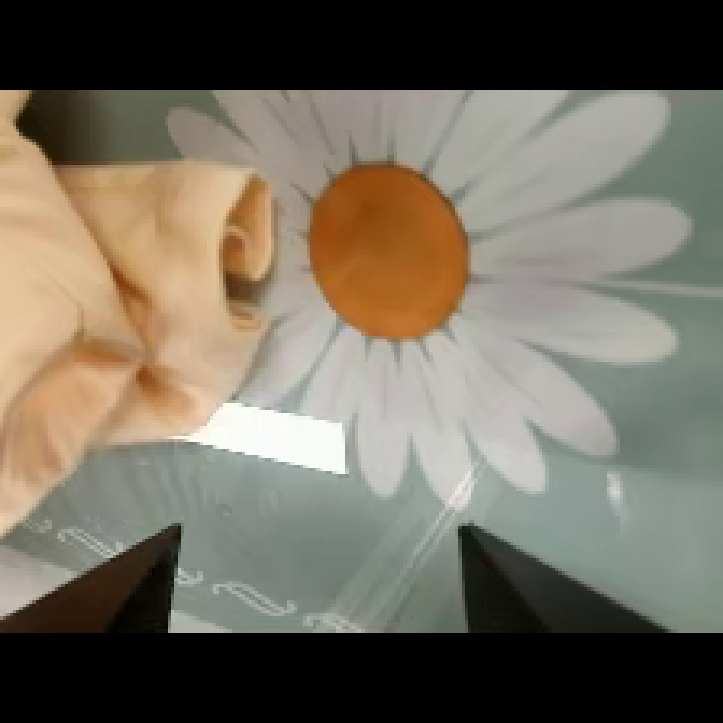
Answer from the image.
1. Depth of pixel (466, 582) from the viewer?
~18.9 centimeters.
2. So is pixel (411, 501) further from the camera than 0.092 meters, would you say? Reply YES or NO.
YES.
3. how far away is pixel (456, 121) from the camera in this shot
~15.3 centimeters.
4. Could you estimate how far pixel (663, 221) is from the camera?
~14.2 centimeters.
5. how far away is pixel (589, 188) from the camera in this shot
~14.6 centimeters.
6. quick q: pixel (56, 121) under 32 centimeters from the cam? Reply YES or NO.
YES.
